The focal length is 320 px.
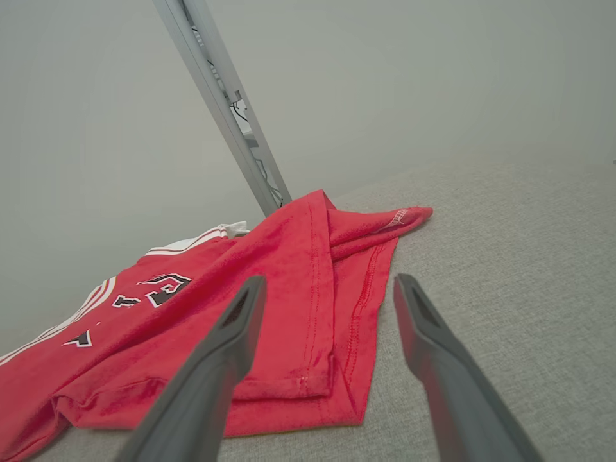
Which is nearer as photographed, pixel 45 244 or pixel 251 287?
pixel 251 287

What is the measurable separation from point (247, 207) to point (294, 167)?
0.442 ft

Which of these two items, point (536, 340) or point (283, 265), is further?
point (283, 265)

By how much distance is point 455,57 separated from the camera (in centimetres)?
60.1

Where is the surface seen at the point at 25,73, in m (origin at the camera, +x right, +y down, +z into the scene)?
(-0.476, -0.265, 0.557)

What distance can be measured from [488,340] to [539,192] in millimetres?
171

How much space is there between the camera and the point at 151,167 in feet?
2.113

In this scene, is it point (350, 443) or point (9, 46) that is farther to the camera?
point (9, 46)

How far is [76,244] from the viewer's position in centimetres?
69.2

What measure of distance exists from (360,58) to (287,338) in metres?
0.561

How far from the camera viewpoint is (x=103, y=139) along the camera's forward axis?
0.614 m

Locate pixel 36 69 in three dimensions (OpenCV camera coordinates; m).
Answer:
(-0.455, -0.270, 0.556)

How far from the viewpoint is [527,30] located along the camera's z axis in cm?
58.5

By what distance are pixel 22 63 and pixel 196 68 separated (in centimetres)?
28.1

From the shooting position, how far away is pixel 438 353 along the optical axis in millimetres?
70

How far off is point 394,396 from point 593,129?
0.856 meters

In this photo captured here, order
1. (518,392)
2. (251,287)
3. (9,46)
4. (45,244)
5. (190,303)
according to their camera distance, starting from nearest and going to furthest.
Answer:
(251,287) < (518,392) < (190,303) < (9,46) < (45,244)

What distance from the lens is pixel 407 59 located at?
59.9cm

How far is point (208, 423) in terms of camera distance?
0.060 m

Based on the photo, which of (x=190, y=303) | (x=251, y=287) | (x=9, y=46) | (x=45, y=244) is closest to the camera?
(x=251, y=287)

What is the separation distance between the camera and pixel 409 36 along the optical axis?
1.913 ft

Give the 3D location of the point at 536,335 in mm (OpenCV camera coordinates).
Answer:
(120, 55, 154)

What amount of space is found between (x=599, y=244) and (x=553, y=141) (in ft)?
2.113
